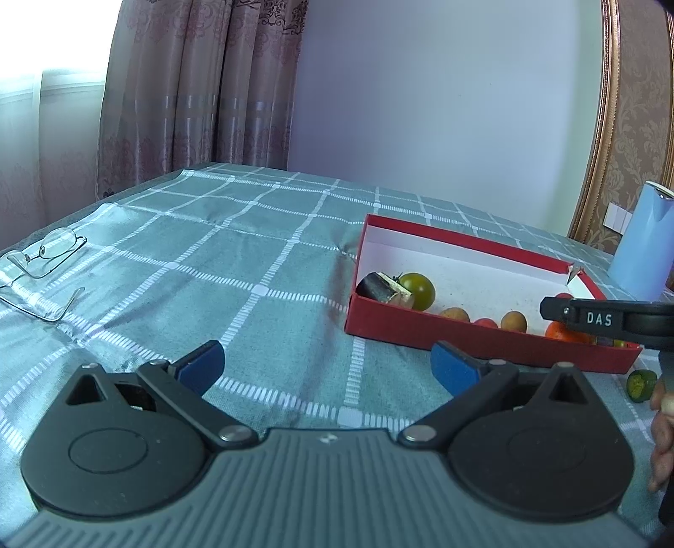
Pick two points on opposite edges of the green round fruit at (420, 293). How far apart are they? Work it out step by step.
Actual span ≈ 3.3 cm
Edge pixels: (409, 273), (429, 307)
Span in pixels = √((429 − 409)² + (307 − 273)²) = 39 px
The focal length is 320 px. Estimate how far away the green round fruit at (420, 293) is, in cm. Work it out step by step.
Distance = focal length × actual span ÷ span in pixels = 320 × 3.3 ÷ 39 = 27.1 cm
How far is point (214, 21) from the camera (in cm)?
65.0
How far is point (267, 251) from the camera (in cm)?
32.0
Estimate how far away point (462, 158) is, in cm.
105.7
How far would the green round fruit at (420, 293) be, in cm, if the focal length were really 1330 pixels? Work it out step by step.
Distance = focal length × actual span ÷ span in pixels = 1330 × 3.3 ÷ 39 = 112.5 cm
